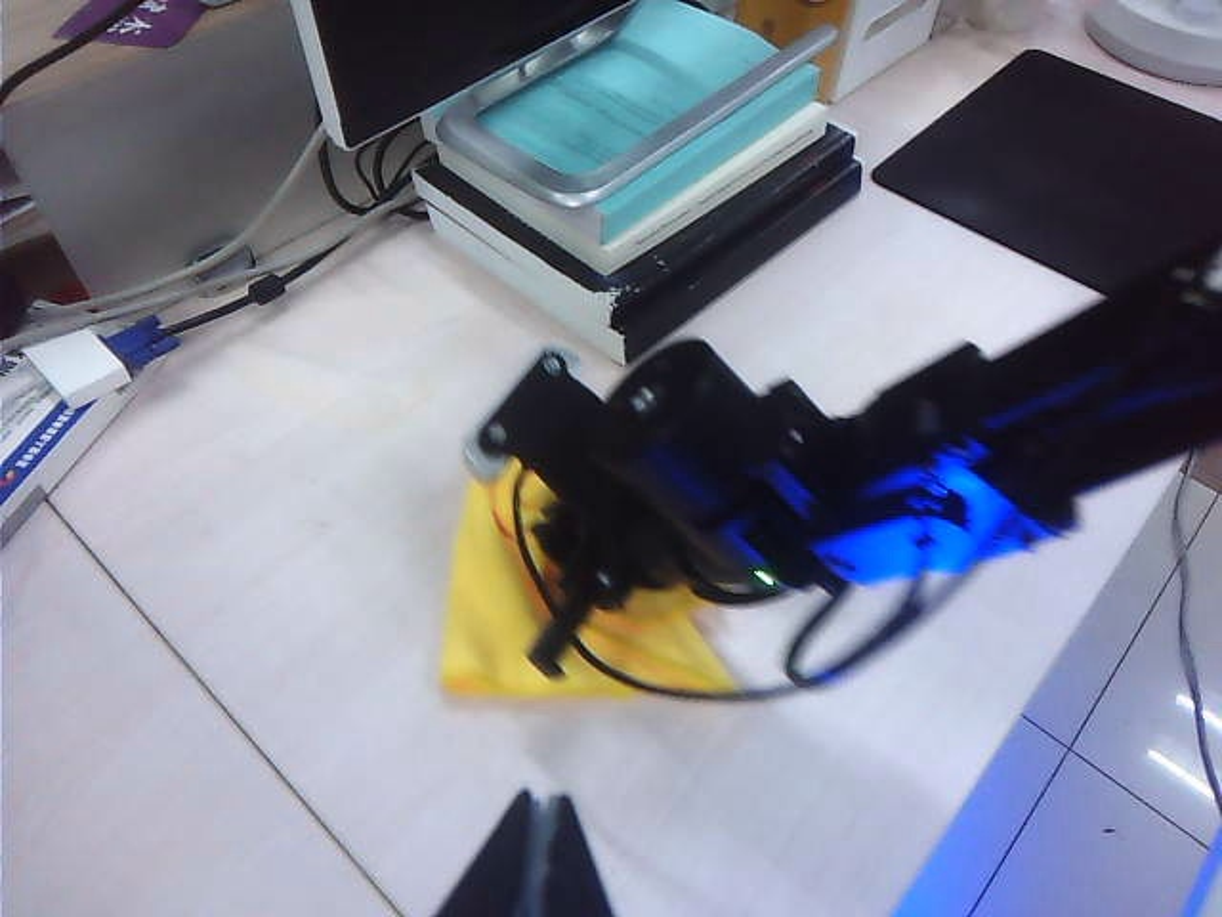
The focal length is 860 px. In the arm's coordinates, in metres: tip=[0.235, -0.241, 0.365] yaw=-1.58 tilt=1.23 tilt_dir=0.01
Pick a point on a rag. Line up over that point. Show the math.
Rag: at (501, 640)
Going straight down, the gripper lands: below the picture
Offset right in the picture: about -0.069 m
Offset up in the picture: about 0.197 m
Picture right, in the arm's axes = (cos(yaw), sin(yaw)) = (cos(-1.58), sin(-1.58)) = (-0.009, -1.000)
Picture up, in the arm's axes = (-sin(yaw), cos(yaw)) = (1.000, -0.009)
Move = offset right * picture right + offset up * picture up = -0.069 * (-0.009, -1.000) + 0.197 * (1.000, -0.009) = (0.198, 0.067) m
Target = tip + move = (0.235, -0.241) + (0.198, 0.067) = (0.433, -0.174) m
Length of the move = sqrt(0.198^2 + 0.067^2) = 0.209 m
Already lined up (within 0.02 m)? 0.209 >= 0.02, so no
